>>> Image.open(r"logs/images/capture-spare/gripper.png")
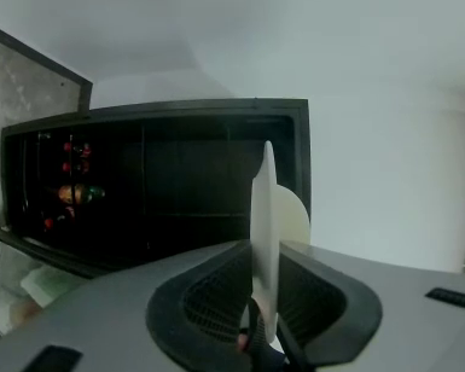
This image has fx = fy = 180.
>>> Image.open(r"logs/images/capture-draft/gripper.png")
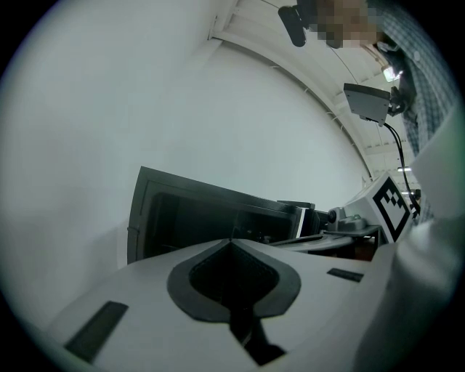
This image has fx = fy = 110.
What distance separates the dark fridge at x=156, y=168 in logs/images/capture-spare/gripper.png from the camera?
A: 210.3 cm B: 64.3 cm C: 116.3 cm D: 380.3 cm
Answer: B
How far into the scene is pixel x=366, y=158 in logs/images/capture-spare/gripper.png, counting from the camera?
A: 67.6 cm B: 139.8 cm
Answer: A
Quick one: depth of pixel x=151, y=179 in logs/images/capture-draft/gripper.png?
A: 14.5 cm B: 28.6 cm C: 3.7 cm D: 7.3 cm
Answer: A
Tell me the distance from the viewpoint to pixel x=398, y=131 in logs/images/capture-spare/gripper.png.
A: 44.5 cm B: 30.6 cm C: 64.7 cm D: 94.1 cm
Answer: C
